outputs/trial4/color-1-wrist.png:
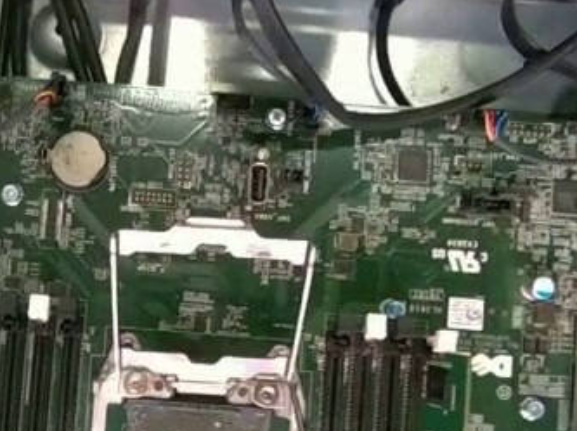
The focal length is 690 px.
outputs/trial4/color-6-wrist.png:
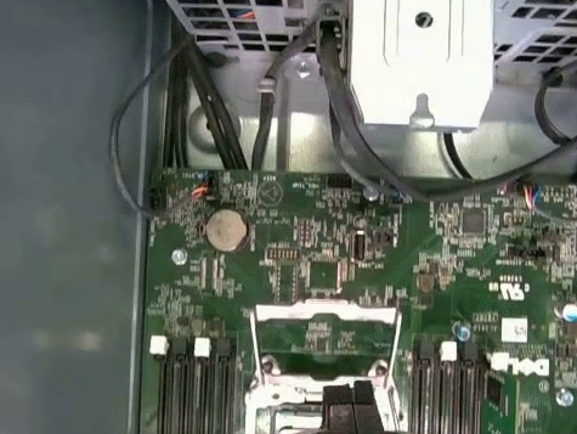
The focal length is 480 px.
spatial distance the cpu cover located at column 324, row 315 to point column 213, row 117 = 0.117 metres
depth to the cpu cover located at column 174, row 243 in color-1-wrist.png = 0.243 metres
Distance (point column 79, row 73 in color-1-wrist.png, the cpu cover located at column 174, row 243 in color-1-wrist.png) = 0.078 metres
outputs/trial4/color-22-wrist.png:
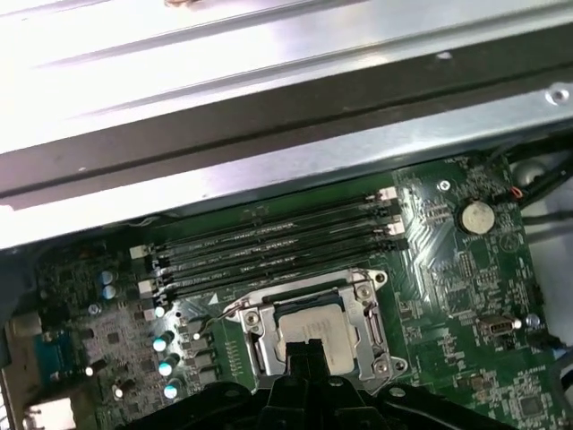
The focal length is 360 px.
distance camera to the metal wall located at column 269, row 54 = 0.244 metres
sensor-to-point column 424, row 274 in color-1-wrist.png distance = 0.260 metres
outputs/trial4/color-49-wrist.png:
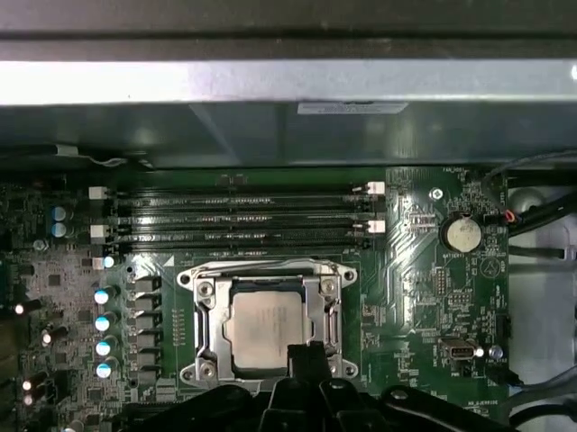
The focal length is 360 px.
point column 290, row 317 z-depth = 0.199 metres
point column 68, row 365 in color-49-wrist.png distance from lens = 0.203 metres
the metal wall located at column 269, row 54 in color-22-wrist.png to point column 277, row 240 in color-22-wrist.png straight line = 0.130 metres
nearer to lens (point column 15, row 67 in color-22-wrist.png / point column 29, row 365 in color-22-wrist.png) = point column 29, row 365 in color-22-wrist.png
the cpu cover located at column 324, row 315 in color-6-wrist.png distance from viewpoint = 0.240 metres
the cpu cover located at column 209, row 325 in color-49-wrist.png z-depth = 0.200 metres
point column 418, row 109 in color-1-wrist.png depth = 0.259 metres
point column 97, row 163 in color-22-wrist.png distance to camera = 0.069 metres
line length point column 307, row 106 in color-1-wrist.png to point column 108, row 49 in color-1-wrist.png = 0.086 metres
